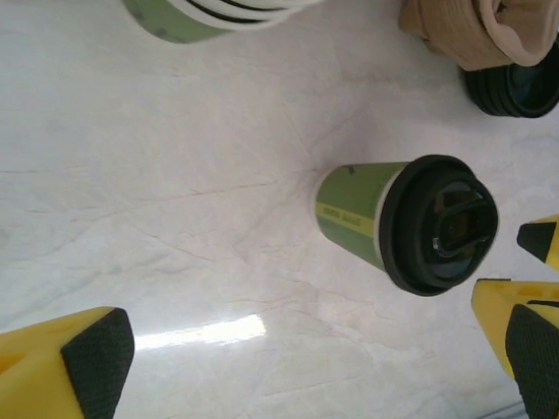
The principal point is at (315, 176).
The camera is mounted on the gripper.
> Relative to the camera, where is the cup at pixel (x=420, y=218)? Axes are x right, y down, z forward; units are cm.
(5.8, 2.3, 22.2)
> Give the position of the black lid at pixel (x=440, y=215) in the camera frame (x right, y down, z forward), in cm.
(7.0, 2.2, 22.6)
